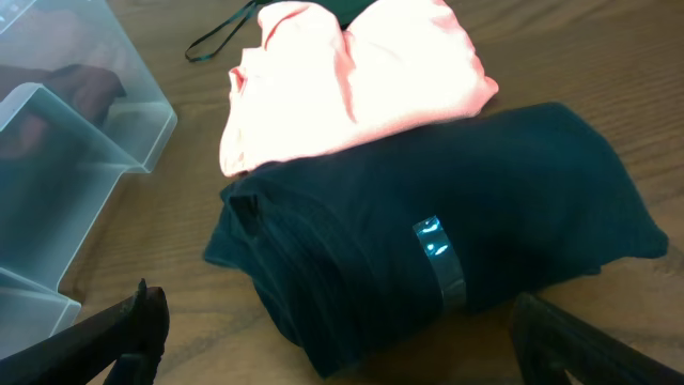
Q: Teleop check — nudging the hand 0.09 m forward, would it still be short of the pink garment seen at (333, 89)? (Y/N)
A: Y
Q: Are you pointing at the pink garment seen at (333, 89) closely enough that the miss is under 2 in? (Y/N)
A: Y
